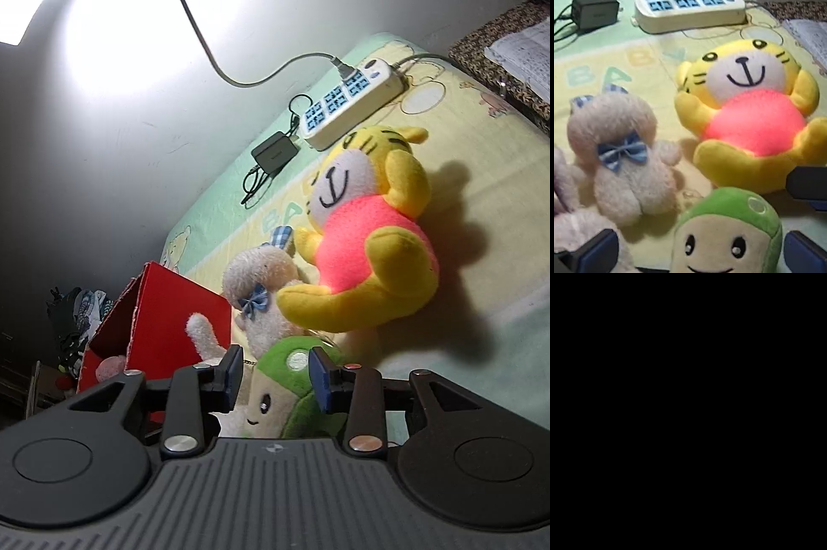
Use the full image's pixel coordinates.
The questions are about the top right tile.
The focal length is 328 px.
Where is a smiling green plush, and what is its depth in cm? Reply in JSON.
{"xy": [725, 254], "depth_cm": 19.4}
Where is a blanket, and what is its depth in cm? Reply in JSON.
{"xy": [607, 74], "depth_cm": 38.6}
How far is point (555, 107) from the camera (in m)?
0.35
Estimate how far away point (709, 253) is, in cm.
19.6
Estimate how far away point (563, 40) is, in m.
0.43
